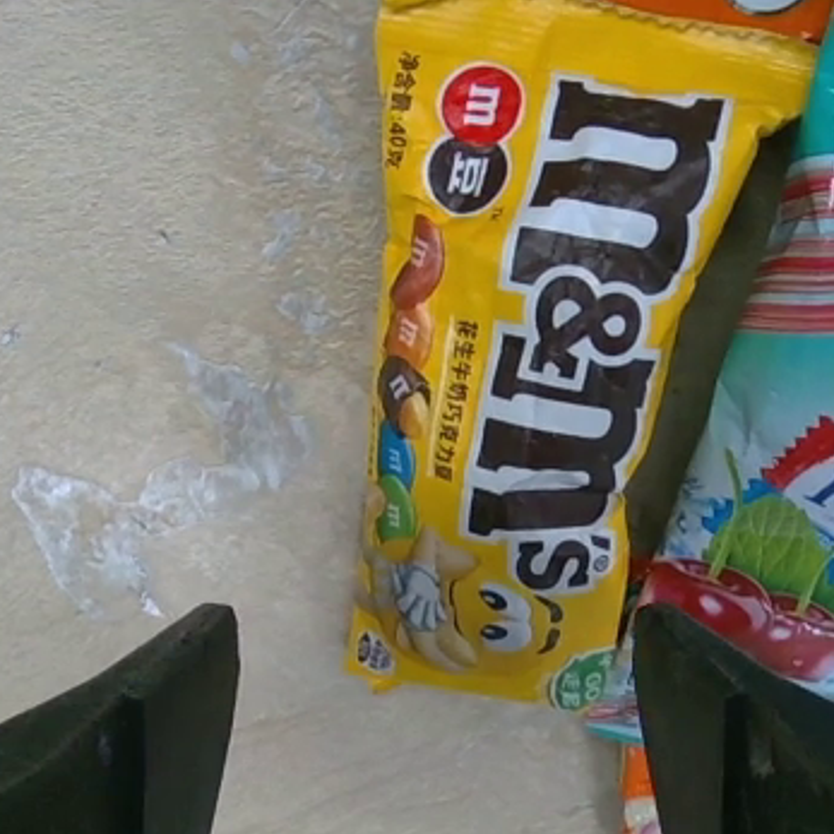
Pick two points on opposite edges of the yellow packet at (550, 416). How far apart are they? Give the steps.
Actual size ~ 11.3 cm
Opposite edges: (517, 697), (600, 2)
Apparent size = sqrt((600 - 517)**2 + (697 - 2)**2) = 700 px
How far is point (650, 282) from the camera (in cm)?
13.9
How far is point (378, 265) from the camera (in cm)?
16.4
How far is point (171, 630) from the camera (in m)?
0.130
